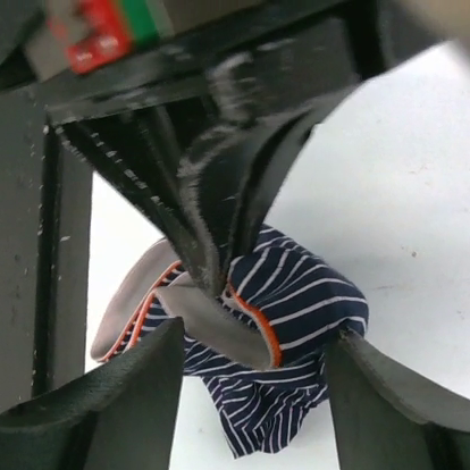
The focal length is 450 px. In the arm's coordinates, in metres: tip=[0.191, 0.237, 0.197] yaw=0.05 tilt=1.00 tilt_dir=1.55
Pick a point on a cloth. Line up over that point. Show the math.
Cloth: at (286, 294)
Spot straight below the gripper: (253, 325)
Error right in the picture: about 0.011 m
Error up in the picture: about 0.010 m
Picture right, in the arm's axes = (cos(yaw), sin(yaw)) = (cos(0.05), sin(0.05)) = (0.999, 0.050)
Picture up, in the arm's axes = (-sin(yaw), cos(yaw)) = (-0.050, 0.999)
Move = error right * picture right + error up * picture up = 0.011 * (0.999, 0.050) + 0.010 * (-0.050, 0.999) = (0.010, 0.011) m
Goal = tip + move = (0.191, 0.237) + (0.010, 0.011) = (0.201, 0.248) m
Length of the move = sqrt(0.010^2 + 0.011^2) = 0.015 m
Already lined up (within 0.02 m)? 0.015 < 0.02, so yes
